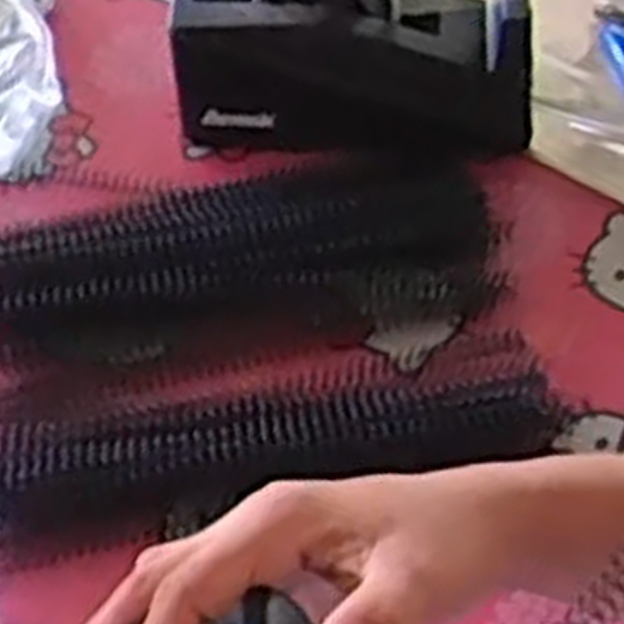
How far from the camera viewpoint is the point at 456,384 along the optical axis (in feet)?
2.178

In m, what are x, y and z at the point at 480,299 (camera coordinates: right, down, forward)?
(0.088, -0.007, 0.706)

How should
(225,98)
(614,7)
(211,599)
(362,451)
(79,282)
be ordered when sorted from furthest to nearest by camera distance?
(614,7) > (225,98) > (79,282) > (362,451) > (211,599)

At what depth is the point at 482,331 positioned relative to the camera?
694 millimetres

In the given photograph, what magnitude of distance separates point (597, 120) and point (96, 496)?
375 mm

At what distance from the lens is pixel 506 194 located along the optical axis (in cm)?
75.7

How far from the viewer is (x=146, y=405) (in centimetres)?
66.5

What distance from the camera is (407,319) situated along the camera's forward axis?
700mm

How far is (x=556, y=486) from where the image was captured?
424 mm

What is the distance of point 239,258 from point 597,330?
19.0cm

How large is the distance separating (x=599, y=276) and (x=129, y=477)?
0.897ft

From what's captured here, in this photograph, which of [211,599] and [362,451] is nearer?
[211,599]

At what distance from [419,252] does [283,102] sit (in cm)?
12.3

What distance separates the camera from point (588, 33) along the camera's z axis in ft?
2.773

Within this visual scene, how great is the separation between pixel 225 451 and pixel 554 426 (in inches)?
6.24

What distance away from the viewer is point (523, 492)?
41.8 cm

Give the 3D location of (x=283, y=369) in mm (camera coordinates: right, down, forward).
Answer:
(-14, 28, 676)

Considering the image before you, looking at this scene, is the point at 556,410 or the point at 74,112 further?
the point at 74,112

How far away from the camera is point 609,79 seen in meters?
0.818

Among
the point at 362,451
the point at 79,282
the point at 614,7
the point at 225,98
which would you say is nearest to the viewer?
the point at 362,451

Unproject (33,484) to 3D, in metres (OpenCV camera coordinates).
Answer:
(-0.130, 0.080, 0.635)

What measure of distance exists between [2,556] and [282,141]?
292mm
